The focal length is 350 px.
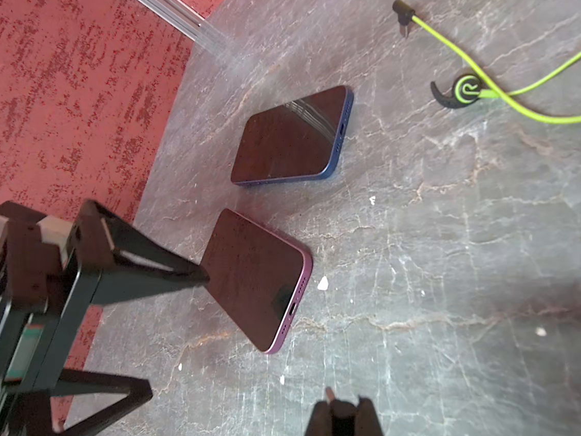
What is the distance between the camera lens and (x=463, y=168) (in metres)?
0.17

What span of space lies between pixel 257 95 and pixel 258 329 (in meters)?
0.26

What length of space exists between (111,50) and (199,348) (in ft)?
1.95

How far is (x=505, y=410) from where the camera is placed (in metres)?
0.12

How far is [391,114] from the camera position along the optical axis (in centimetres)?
22.3

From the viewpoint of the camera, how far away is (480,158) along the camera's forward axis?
163 millimetres

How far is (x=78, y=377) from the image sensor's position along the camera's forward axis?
0.25 meters

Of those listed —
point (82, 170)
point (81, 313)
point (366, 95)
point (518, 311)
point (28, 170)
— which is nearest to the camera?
point (518, 311)

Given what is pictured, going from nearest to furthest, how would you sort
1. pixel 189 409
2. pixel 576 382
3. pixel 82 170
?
1. pixel 576 382
2. pixel 189 409
3. pixel 82 170

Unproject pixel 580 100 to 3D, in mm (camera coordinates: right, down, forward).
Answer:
(125, -47, 134)

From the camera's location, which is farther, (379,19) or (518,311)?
(379,19)

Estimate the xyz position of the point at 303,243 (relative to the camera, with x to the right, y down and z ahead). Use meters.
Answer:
(0.011, 0.017, 0.254)

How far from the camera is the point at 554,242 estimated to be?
4.93 inches

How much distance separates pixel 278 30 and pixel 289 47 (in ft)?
0.18

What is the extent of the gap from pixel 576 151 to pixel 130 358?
48.2 cm

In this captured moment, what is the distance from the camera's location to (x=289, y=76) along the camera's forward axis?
356 mm

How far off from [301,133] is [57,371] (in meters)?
0.21

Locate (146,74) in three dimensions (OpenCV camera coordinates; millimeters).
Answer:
(-274, -260, 726)

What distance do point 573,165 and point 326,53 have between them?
0.23 metres

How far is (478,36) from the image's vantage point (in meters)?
0.19

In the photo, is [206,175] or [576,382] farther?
[206,175]

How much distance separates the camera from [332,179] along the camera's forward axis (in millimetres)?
250
